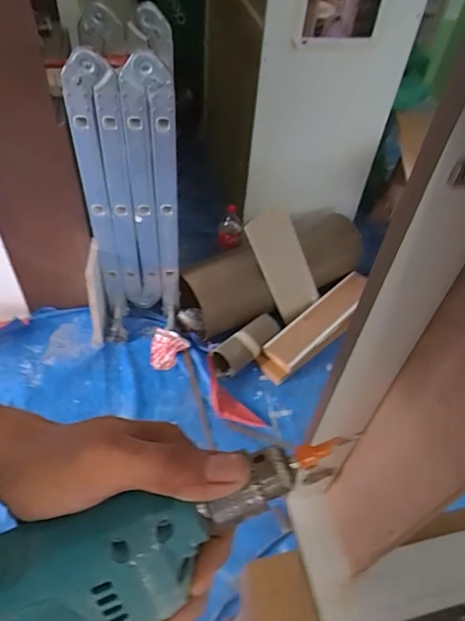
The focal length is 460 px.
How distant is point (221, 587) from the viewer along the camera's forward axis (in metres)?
1.22

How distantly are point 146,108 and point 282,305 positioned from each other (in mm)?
988

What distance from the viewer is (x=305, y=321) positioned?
1788 mm

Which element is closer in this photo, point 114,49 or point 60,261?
point 114,49

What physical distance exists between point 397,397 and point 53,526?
15.45 inches

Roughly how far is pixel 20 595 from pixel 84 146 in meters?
1.26

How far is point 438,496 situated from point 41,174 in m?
1.32

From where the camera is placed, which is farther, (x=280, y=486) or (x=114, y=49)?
(x=114, y=49)

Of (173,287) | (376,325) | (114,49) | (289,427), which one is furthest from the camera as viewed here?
(173,287)

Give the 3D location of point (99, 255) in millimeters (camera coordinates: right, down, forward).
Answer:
(-460, -189, 1594)

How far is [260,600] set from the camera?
0.71 m

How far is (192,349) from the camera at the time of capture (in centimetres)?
170.0

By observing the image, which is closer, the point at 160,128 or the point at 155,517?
the point at 155,517

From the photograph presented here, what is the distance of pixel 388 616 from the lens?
66.5 cm

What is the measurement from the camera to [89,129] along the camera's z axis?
48.71 inches

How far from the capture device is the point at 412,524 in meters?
0.52

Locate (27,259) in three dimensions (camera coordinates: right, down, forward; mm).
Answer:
(-711, -177, 1602)

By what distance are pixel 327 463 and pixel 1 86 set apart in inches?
46.35

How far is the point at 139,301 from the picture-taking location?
68.97 inches

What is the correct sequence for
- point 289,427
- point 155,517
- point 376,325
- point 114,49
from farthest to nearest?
point 289,427
point 114,49
point 376,325
point 155,517

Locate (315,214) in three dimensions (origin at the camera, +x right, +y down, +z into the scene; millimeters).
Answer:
(374, -429, 2072)

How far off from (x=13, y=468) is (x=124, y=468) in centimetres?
5.9

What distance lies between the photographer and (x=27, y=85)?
1.16 meters
